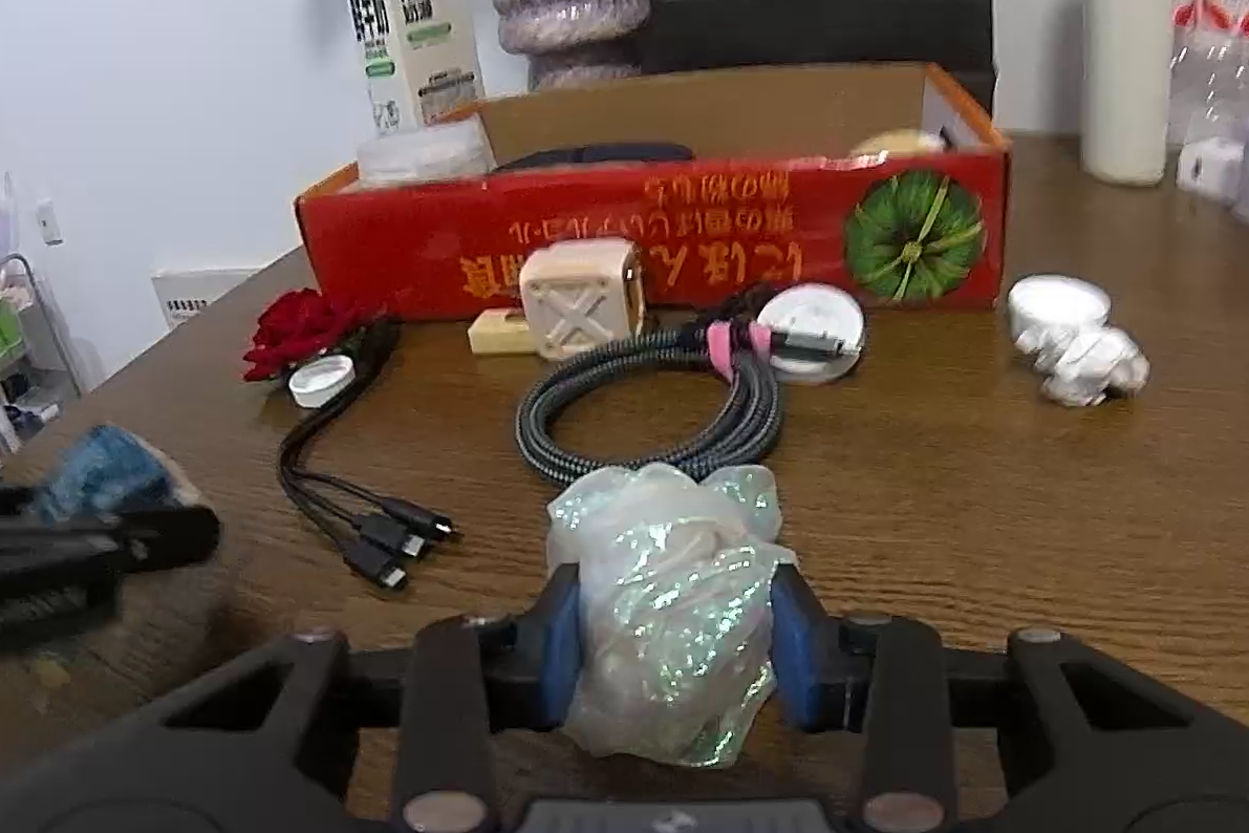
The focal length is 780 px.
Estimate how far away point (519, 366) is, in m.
0.313
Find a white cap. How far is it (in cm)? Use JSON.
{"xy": [324, 378], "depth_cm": 30.8}
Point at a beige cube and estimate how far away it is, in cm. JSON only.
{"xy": [581, 299], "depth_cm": 29.8}
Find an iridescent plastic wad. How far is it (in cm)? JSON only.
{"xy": [670, 619], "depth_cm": 11.9}
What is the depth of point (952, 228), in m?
0.292
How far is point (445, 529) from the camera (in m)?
0.221
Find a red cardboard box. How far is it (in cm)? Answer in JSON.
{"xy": [654, 252], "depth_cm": 32.0}
